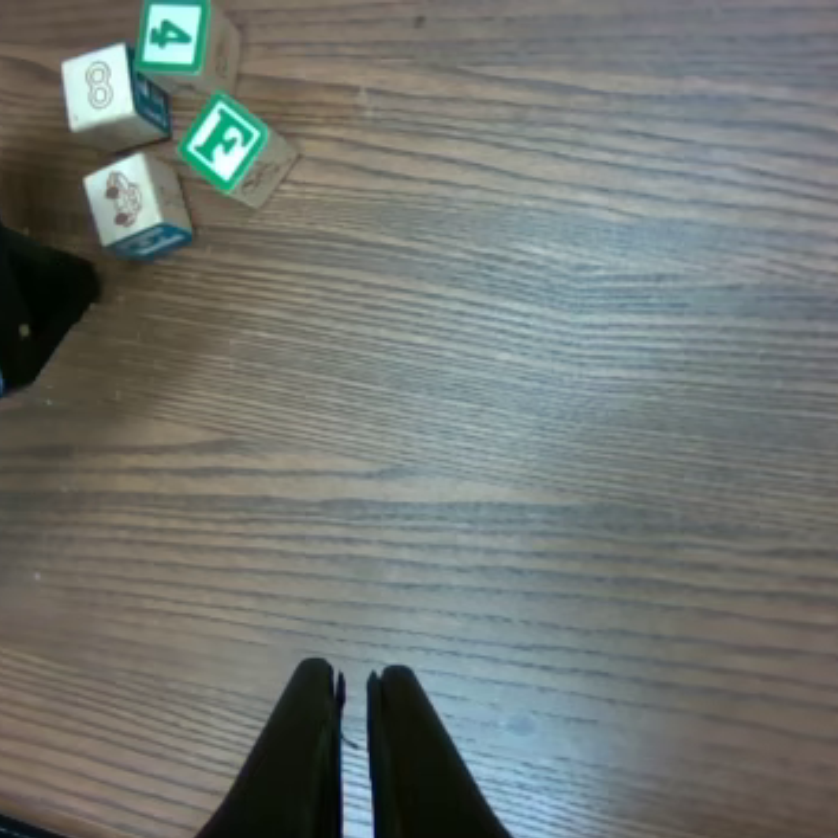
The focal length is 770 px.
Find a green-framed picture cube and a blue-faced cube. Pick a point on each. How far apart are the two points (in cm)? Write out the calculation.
Green-framed picture cube: at (235, 152), depth ≈ 29.6 cm
Blue-faced cube: at (140, 216), depth ≈ 30.8 cm
Offset in the image plane ≈ 4.6 cm
Depth offset = 30.8 - 29.6 = 1.2 cm
Distance = √(offset in the image plane² + depth offset²) = √(4.6² + 1.2²) = 4.8 cm
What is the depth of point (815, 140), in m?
0.273
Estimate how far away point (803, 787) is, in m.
0.282
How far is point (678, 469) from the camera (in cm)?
28.9
